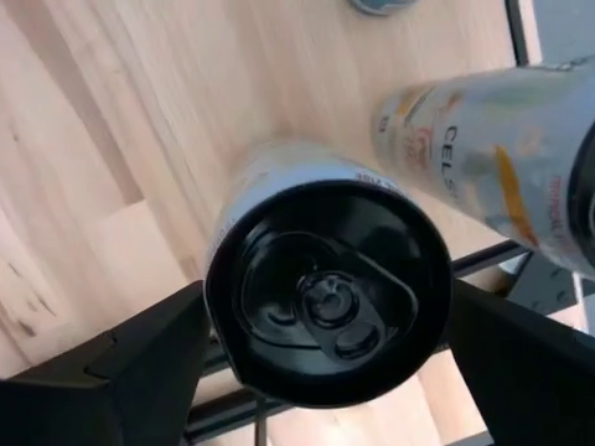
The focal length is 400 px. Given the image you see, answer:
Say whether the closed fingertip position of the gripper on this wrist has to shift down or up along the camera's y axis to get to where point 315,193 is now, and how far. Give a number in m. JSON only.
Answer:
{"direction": "up", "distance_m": 0.025}

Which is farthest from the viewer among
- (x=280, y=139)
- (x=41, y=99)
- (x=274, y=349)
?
(x=41, y=99)

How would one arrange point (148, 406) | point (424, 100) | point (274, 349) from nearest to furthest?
point (148, 406)
point (274, 349)
point (424, 100)

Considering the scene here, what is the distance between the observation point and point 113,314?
298 mm

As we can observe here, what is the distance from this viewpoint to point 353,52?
8.66 inches

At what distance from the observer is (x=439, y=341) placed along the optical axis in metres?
0.10

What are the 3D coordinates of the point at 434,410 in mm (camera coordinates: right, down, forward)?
(118, 162, 343)

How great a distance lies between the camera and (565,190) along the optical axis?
87 mm

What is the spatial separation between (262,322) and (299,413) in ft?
0.90

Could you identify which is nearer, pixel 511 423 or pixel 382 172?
pixel 511 423

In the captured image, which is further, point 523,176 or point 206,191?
point 206,191

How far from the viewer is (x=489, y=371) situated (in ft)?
0.28

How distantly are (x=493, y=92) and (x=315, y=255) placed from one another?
0.08 m

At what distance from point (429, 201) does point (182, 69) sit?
16.2 cm

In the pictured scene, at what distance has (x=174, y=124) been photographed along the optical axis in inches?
8.76

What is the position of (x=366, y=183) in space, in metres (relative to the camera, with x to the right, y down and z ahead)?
(0.015, -0.009, 0.089)

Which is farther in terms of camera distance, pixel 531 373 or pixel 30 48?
pixel 30 48

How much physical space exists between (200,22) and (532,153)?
0.18m

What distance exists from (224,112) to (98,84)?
0.312ft

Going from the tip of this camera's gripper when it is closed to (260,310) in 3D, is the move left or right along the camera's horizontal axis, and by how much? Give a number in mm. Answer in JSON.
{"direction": "left", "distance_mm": 18}

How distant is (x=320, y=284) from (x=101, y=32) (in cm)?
24.0

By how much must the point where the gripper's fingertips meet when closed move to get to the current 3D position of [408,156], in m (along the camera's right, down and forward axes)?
(0.039, -0.048, 0.068)

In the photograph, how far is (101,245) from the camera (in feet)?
0.93

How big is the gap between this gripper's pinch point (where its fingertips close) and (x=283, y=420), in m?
0.27

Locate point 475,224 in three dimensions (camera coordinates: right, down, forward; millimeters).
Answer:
(113, 1, 255)

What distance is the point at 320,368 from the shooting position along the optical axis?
0.319 feet

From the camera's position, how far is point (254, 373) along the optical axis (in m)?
0.10
